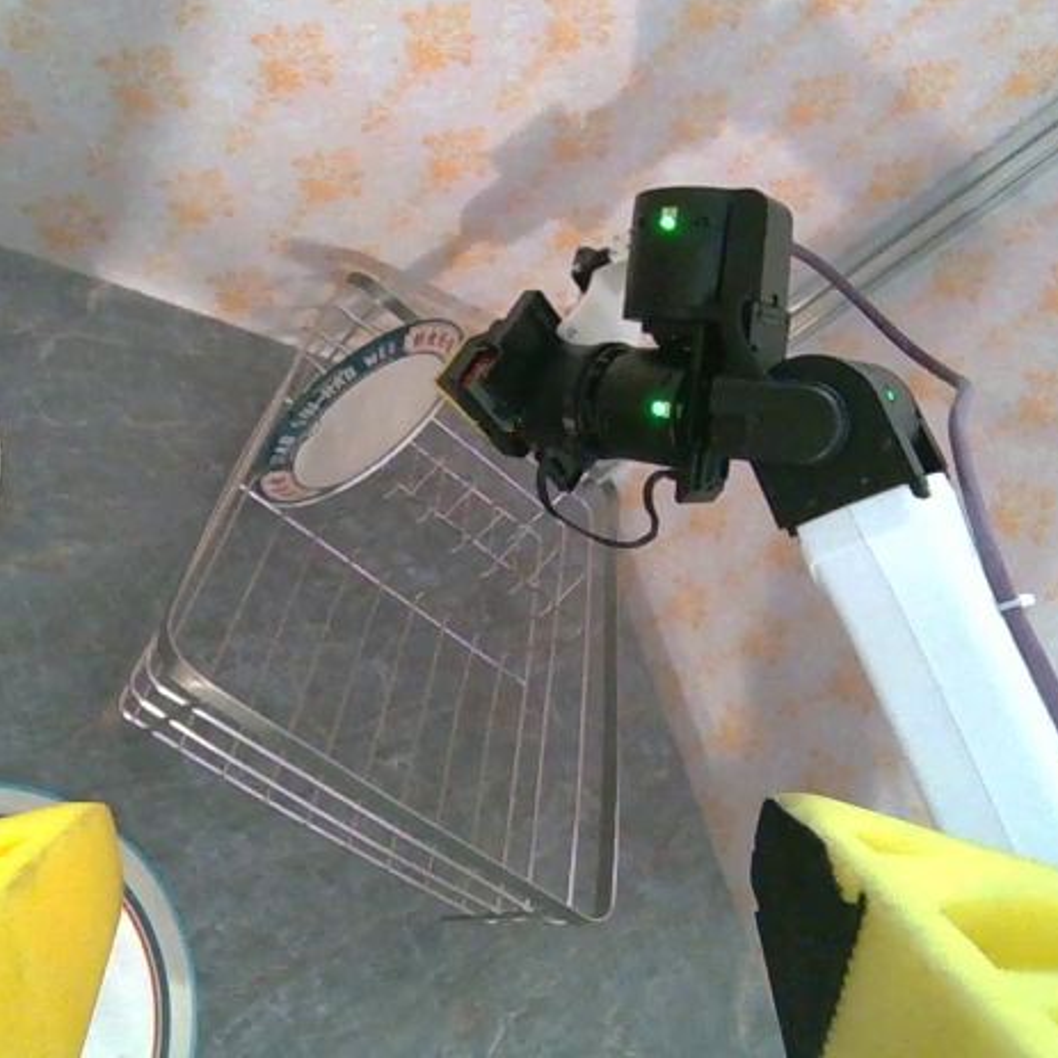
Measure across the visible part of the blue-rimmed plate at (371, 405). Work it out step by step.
Real size ≈ 17.9 cm
Opposite edges: (261, 494), (460, 329)
Size in the image = √((460 - 261)² + (494 - 329)²) = 259 px
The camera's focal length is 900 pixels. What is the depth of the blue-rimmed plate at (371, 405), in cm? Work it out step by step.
Distance = focal length · real size / size in the image = 900 · 17.9 / 259 = 62.2 cm
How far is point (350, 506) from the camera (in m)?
0.727
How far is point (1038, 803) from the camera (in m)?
0.346
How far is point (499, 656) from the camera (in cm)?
74.9
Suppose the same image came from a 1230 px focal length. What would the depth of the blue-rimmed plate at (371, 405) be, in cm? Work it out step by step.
Distance = focal length · real size / size in the image = 1230 · 17.9 / 259 = 85.0 cm
